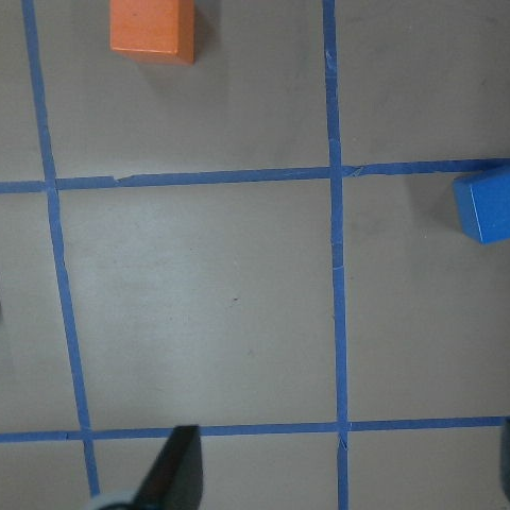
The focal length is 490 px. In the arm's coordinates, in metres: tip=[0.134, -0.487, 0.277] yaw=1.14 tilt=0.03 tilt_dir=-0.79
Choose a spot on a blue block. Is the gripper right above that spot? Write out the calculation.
Blue block: at (496, 201)
Going straight down, the gripper lands at: (328, 276)
Gap right in the picture ≈ 0.126 m
Gap up in the picture ≈ 0.066 m
Picture right, in the arm's axes = (cos(yaw), sin(yaw)) = (cos(1.14), sin(1.14)) = (0.418, 0.909)
Picture up, in the arm's axes = (-sin(yaw), cos(yaw)) = (-0.909, 0.418)
Move = gap right × picture right + gap up × picture up = 0.126 × (0.418, 0.909) + 0.066 × (-0.909, 0.418) = (-0.007, 0.142) m
Target = tip + move = (0.134, -0.487) + (-0.007, 0.142) = (0.127, -0.345) m
Length of the move = √((-0.007)² + 0.142²) = 0.142 m
Lined up (within 0.02 m)? 0.142 ≥ 0.02, so no
